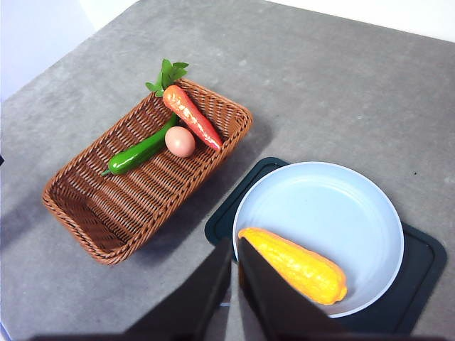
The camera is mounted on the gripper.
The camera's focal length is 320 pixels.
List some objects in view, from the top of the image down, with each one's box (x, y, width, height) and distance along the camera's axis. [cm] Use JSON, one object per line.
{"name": "brown wicker basket", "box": [43, 80, 209, 184], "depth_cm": 48.2}
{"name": "red carrot", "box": [163, 85, 60, 66], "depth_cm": 51.3}
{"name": "brown egg", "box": [165, 126, 31, 32], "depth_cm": 48.8}
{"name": "black tray", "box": [205, 158, 242, 176], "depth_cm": 35.2}
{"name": "light blue plate", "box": [232, 162, 172, 156], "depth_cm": 42.1}
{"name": "yellow plastic vegetable", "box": [238, 227, 109, 78], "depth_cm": 34.6}

